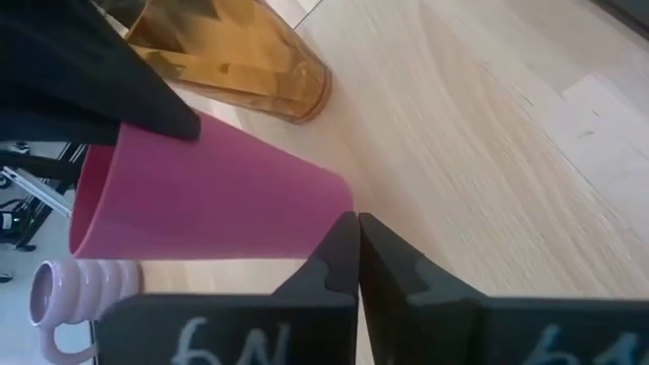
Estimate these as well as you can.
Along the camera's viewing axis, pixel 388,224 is 23.0 centimetres out.
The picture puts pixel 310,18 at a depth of 30.3 centimetres.
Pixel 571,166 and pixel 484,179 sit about 4.4 centimetres from each other.
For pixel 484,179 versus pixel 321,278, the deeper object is pixel 484,179.
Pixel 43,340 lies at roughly 40.6 centimetres from the camera.
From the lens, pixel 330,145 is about 26.9 centimetres away.
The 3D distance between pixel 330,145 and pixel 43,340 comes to 44.1 centimetres.
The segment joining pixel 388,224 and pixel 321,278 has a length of 17.2 centimetres.
